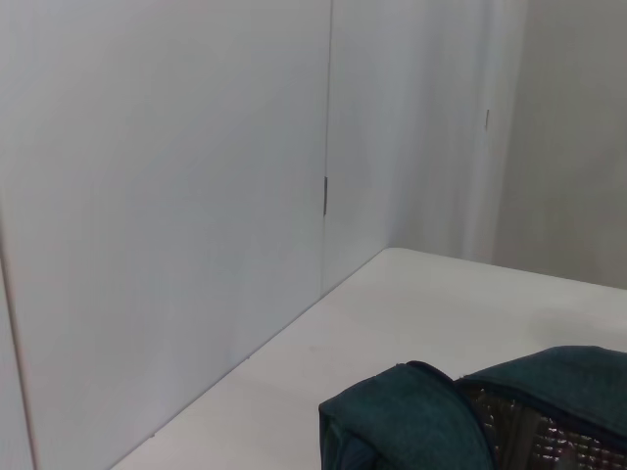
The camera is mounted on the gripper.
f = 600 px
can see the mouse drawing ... No.
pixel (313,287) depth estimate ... 67.9 cm.
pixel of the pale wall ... (167,196)
